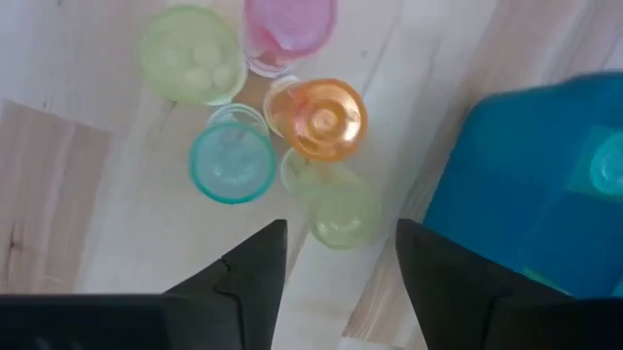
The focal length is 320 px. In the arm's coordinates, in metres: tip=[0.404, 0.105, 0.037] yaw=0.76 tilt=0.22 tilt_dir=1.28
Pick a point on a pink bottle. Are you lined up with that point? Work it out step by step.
Pink bottle: pixel (290, 24)
Going straight down, the gripper lands at: (344, 231)
Error right in the image: about -0.020 m
Error up in the image: about 0.062 m
Image right, in the arm's axes = (cos(yaw), sin(yaw)) = (cos(0.76), sin(0.76)) = (0.725, 0.689)
Image up, in the arm's axes = (-sin(yaw), cos(yaw)) = (-0.689, 0.725)
Move = error right * image right + error up * image up = -0.020 * (0.725, 0.689) + 0.062 * (-0.689, 0.725) = (-0.057, 0.031) m
Goal = tip + move = (0.404, 0.105) + (-0.057, 0.031) = (0.347, 0.136) m
Length of the move = sqrt((-0.057)^2 + 0.031^2) = 0.065 m
Lined up (within 0.02 m)? 0.065 >= 0.02, so no
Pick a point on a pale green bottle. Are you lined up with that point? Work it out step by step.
Pale green bottle: pixel (341, 209)
Going straight down, the gripper lands at: (344, 231)
Error right in the image: about -0.006 m
Error up in the image: about 0.014 m
Image right, in the arm's axes = (cos(yaw), sin(yaw)) = (cos(0.76), sin(0.76)) = (0.725, 0.689)
Image up, in the arm's axes = (-sin(yaw), cos(yaw)) = (-0.689, 0.725)
Move = error right * image right + error up * image up = -0.006 * (0.725, 0.689) + 0.014 * (-0.689, 0.725) = (-0.014, 0.006) m
Goal = tip + move = (0.404, 0.105) + (-0.014, 0.006) = (0.390, 0.111) m
Length of the move = sqrt((-0.014)^2 + 0.006^2) = 0.015 m
Lined up (within 0.02 m)? 0.015 < 0.02, so yes
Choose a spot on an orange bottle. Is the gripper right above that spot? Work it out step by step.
Orange bottle: pixel (326, 117)
Going straight down, the gripper lands at: (344, 231)
Error right in the image: about -0.010 m
Error up in the image: about 0.040 m
Image right, in the arm's axes = (cos(yaw), sin(yaw)) = (cos(0.76), sin(0.76)) = (0.725, 0.689)
Image up, in the arm's axes = (-sin(yaw), cos(yaw)) = (-0.689, 0.725)
Move = error right * image right + error up * image up = -0.010 * (0.725, 0.689) + 0.040 * (-0.689, 0.725) = (-0.035, 0.022) m
Goal = tip + move = (0.404, 0.105) + (-0.035, 0.022) = (0.369, 0.127) m
Length of the move = sqrt((-0.035)^2 + 0.022^2) = 0.041 m
Lined up (within 0.02 m)? 0.041 >= 0.02, so no
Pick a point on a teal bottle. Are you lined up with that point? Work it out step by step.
Teal bottle: pixel (232, 160)
Going straight down, the gripper lands at: (344, 231)
Error right in the image: about -0.035 m
Error up in the image: about 0.029 m
Image right, in the arm's axes = (cos(yaw), sin(yaw)) = (cos(0.76), sin(0.76)) = (0.725, 0.689)
Image up, in the arm's axes = (-sin(yaw), cos(yaw)) = (-0.689, 0.725)
Move = error right * image right + error up * image up = -0.035 * (0.725, 0.689) + 0.029 * (-0.689, 0.725) = (-0.045, -0.003) m
Goal = tip + move = (0.404, 0.105) + (-0.045, -0.003) = (0.359, 0.102) m
Length of the move = sqrt((-0.045)^2 + (-0.003)^2) = 0.045 m
Lined up (within 0.02 m)? 0.045 >= 0.02, so no
